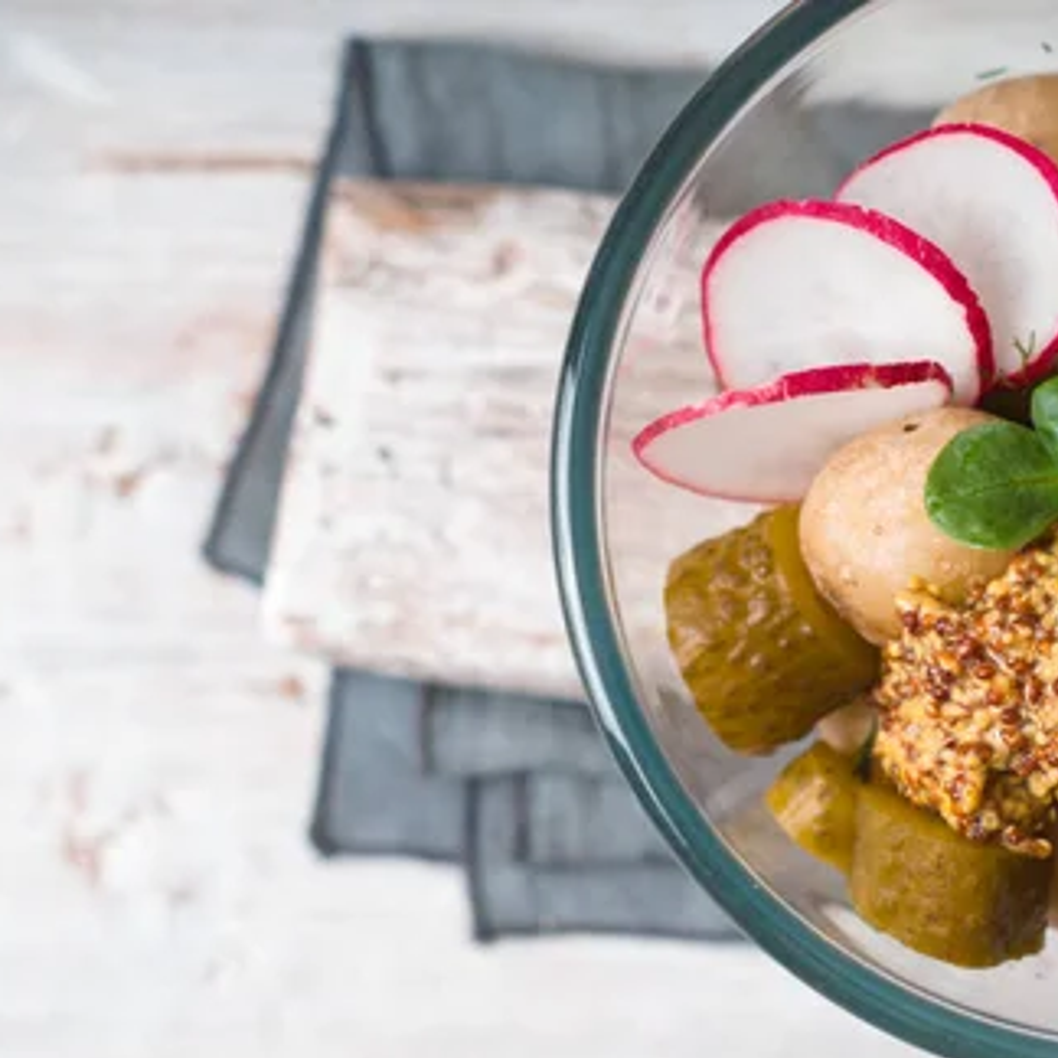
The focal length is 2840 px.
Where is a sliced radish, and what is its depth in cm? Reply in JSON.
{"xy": [782, 429], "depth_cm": 38.5}
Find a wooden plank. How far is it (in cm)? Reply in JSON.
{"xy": [462, 435], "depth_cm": 46.3}
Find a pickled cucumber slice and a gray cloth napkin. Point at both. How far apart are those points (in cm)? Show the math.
Pickled cucumber slice: pixel (759, 635), depth: about 38.2 cm
Gray cloth napkin: pixel (442, 733), depth: about 47.4 cm
Difference across the image: about 5.5 cm
Depth difference = 47.4 - 38.2 = 9.2 cm
Straight-line distance = sqrt(difference across the image^2 + depth difference^2) = sqrt(5.5^2 + 9.2^2) = 10.7 cm
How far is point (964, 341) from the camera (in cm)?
38.0
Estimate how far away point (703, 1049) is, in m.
0.475
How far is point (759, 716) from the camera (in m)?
0.389
